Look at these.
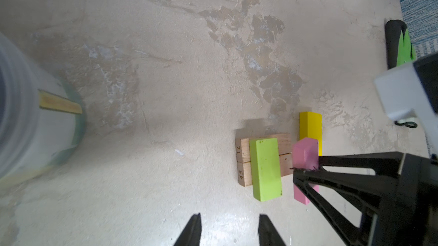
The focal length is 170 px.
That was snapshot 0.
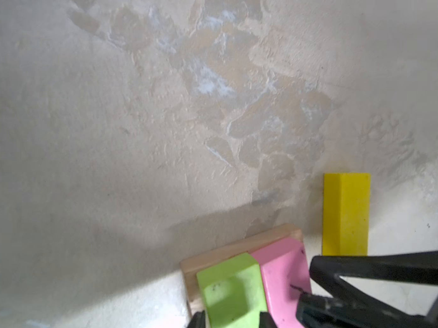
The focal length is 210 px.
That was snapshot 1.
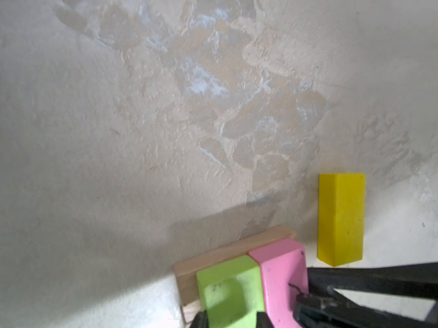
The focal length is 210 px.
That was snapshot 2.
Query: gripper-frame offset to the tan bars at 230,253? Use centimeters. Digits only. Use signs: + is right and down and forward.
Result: [+0.0, -0.2, +2.8]
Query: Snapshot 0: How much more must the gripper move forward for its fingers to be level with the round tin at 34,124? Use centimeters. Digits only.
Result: 0.7
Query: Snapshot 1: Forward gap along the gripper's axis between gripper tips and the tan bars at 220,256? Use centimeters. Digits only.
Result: 2.7
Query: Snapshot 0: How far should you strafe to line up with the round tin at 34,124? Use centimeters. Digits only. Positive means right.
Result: -9.0
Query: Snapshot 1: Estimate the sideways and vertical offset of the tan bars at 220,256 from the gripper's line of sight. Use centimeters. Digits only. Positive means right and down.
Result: [-0.6, -0.1]
